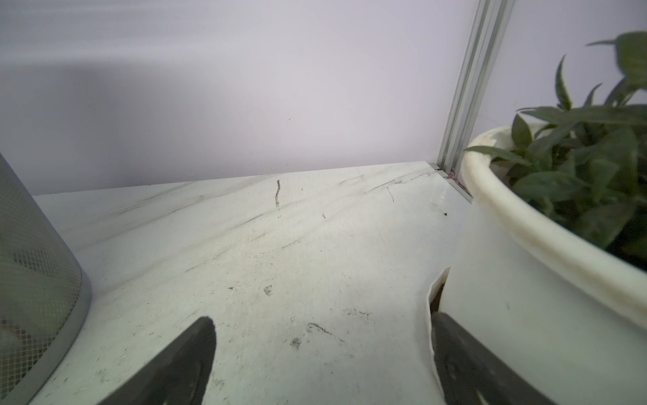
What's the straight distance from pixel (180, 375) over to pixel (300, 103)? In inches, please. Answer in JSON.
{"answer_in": 14.1}
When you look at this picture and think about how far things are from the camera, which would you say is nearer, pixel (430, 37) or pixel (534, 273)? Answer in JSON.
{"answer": "pixel (534, 273)"}
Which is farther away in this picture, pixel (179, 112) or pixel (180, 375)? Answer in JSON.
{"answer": "pixel (179, 112)"}
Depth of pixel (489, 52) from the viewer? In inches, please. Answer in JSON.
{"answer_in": 13.5}
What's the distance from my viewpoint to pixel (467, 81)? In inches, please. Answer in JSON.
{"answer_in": 14.7}
